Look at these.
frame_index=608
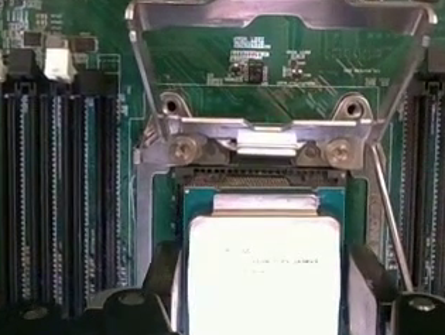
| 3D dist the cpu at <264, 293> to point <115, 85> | 7.6 cm |
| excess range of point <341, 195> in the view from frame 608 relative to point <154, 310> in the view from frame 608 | 5.0 cm |
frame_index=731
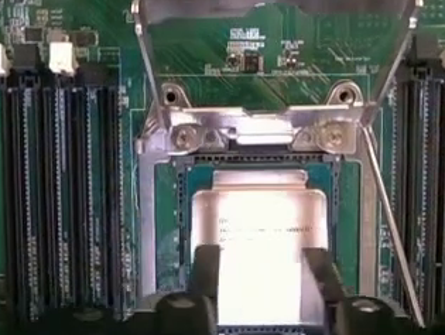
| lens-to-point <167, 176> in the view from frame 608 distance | 17.3 cm |
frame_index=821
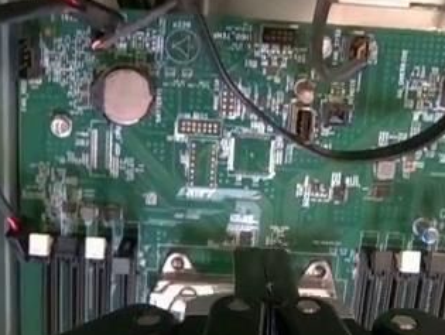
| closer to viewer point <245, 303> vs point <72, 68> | point <245, 303> |
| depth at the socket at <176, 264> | 22.7 cm |
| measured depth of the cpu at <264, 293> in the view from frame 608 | 15.0 cm |
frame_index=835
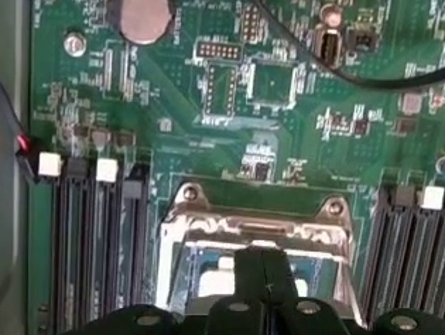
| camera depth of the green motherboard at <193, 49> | 19.9 cm |
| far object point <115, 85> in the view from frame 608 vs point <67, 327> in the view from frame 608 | point <115, 85> in the view from frame 608 |
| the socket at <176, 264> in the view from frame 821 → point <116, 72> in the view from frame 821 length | 8.1 cm |
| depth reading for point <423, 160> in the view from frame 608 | 16.8 cm |
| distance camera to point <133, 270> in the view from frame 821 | 22.5 cm |
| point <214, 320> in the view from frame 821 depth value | 10.5 cm |
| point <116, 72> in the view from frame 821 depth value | 19.9 cm |
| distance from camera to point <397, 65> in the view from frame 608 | 16.7 cm |
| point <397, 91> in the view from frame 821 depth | 20.6 cm |
